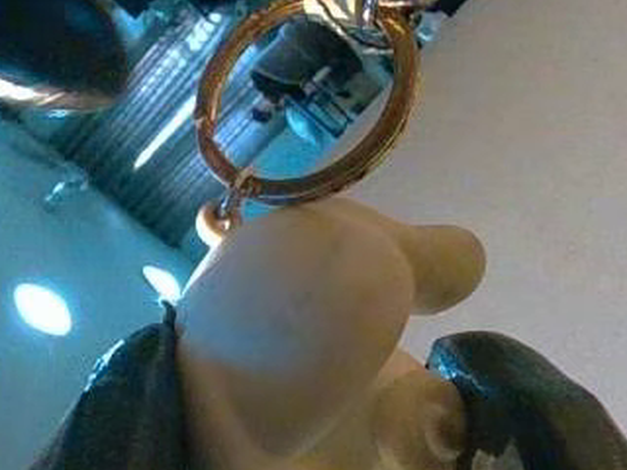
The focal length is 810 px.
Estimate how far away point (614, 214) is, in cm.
47.9
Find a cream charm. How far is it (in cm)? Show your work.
Position in the image: (302, 380)
Opposite edges: (185, 405), (463, 405)
Size in the image = 463 − 185 = 278 px
True size ≈ 3.0 cm
Distance from the camera = focal length × true size ÷ size in the image = 810 × 3.0 ÷ 278 = 8.7 cm
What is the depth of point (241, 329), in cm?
9.0
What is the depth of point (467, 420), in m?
0.086
